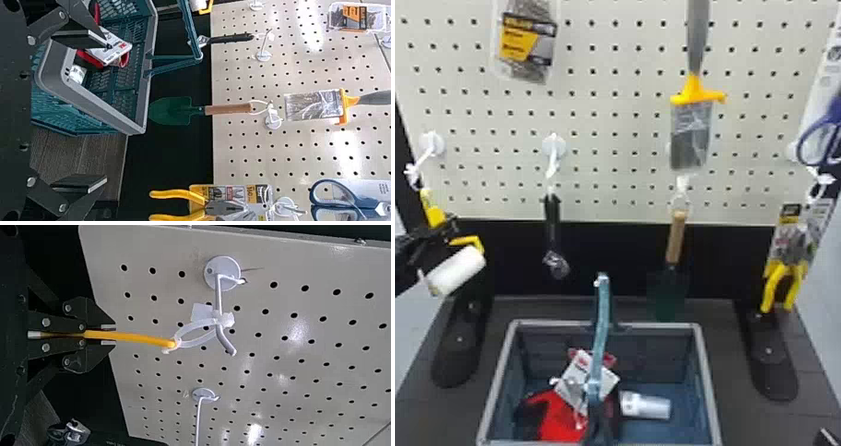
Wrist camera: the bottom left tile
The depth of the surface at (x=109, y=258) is 7.5 inches.
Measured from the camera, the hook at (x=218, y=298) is 5.7 inches away.
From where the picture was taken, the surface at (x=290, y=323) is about 8.2 inches away.
